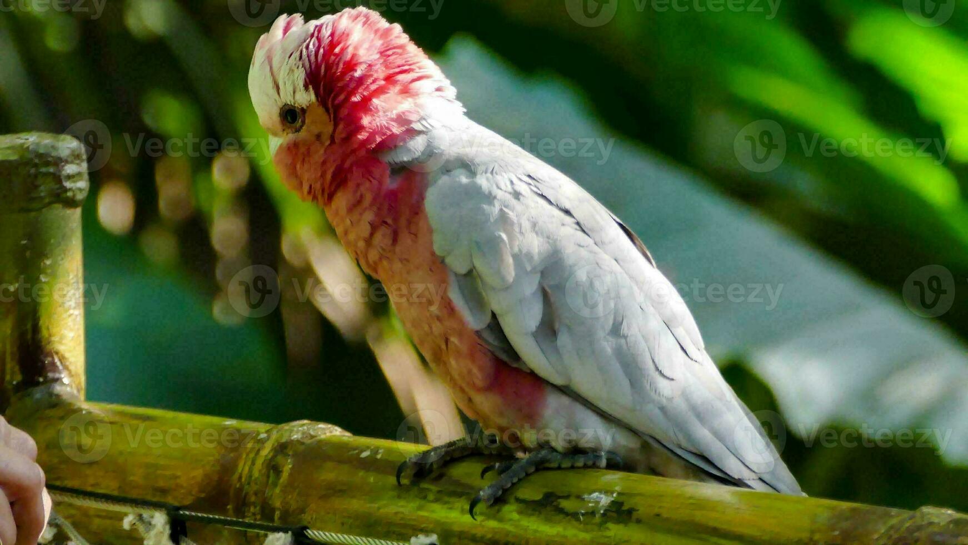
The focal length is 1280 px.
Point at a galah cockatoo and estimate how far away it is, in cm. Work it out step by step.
Location: (500, 267)
Endpoints: (268, 35), (783, 492)
Size in pixels = sqrt((783 - 268)**2 + (492 - 35)**2) = 689 px
Actual size ~ 31.0 cm
Distance from the camera = focal length * actual size / size in pixels = 1280 * 31.0 / 689 = 57.6 cm
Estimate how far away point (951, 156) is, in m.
0.753
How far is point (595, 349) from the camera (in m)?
0.567
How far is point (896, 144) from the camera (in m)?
0.765
